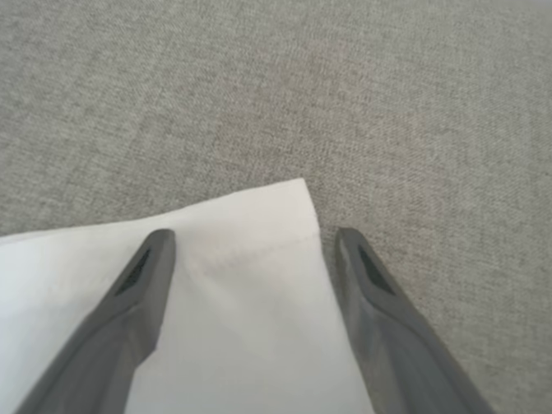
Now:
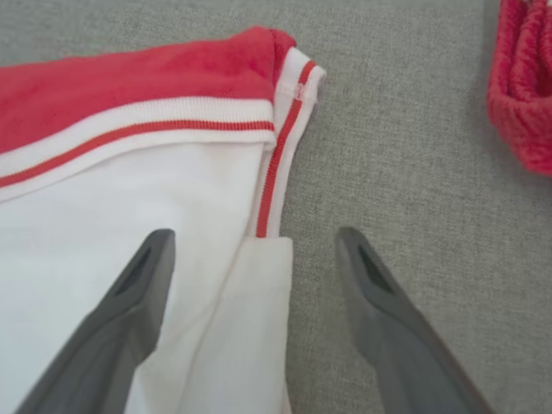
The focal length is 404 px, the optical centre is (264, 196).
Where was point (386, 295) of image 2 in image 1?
on the gripper
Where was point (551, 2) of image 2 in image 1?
out of view
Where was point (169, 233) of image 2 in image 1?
on the gripper
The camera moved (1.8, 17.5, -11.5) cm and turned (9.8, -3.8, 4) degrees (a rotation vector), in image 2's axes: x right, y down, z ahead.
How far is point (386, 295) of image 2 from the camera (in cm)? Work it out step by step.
In image 1: it moves with the camera, so can't triangulate
Depth ≈ 8.4 cm
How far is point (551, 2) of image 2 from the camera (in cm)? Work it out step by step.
In image 1: out of view, so can't triangulate
Depth ≈ 14.2 cm
